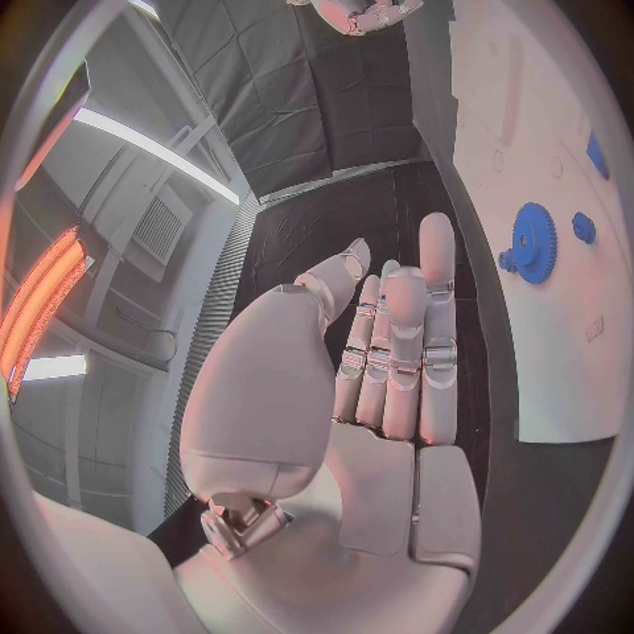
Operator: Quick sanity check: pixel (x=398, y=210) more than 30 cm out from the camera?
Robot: yes
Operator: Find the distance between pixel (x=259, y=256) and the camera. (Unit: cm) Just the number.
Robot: 114.7
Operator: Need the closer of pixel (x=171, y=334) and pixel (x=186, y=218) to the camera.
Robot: pixel (x=171, y=334)
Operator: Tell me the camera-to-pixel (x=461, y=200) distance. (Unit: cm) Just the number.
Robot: 24.2
